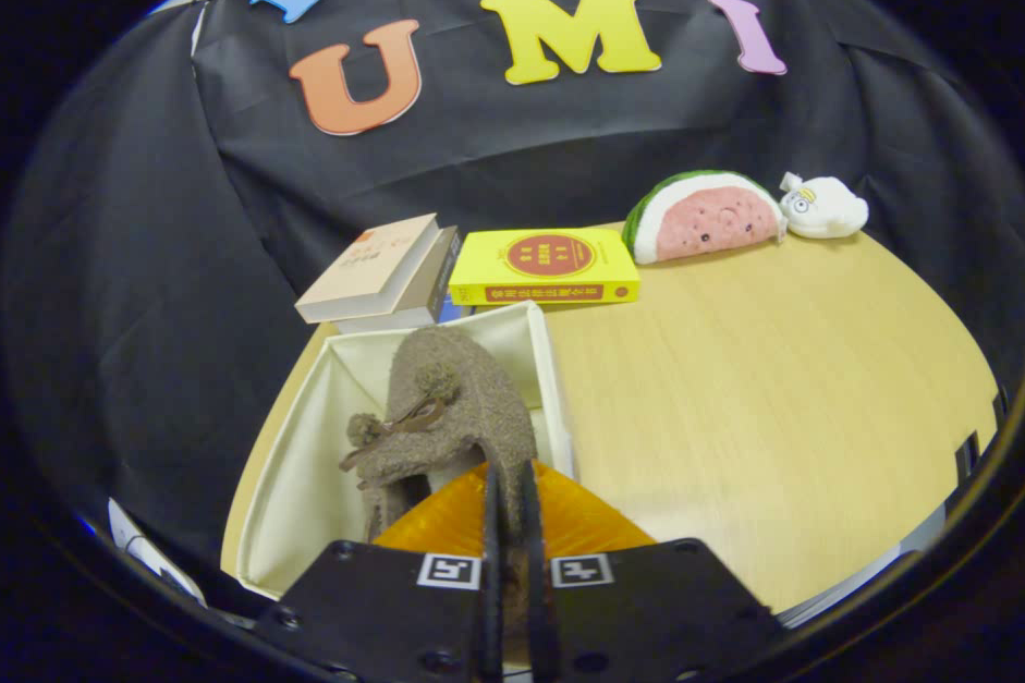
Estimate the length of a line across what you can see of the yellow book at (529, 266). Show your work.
Actual span ≈ 26.4 cm
Endpoints: (454, 268), (634, 264)
Span in the image = √((634 − 454)² + (268 − 264)²) = 180 px
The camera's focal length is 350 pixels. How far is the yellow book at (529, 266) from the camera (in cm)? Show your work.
Distance = focal length × actual span / span in the image = 350 × 26.4 / 180 = 51.3 cm
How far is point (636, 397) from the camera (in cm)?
34.7
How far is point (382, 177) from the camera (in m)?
0.73
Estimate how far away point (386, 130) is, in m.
0.66
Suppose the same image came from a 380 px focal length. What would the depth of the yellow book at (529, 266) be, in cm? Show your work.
Distance = focal length × actual span / span in the image = 380 × 26.4 / 180 = 55.7 cm
